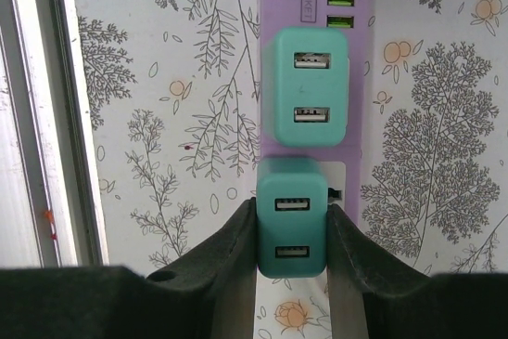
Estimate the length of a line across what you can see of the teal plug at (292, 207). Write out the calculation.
True size ≈ 4.5 cm
Opposite edges: (292, 158), (292, 277)
Size in pixels = 277 − 158 = 119 px
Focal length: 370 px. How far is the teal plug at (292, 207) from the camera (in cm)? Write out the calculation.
Distance = focal length × true size / size in pixels = 370 × 4.5 / 119 = 14.0 cm
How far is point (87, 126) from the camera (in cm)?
18.5
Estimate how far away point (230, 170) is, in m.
0.200
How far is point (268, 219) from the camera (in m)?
0.128
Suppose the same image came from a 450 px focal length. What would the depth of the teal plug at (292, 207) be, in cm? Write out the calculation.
Distance = focal length × true size / size in pixels = 450 × 4.5 / 119 = 17.0 cm
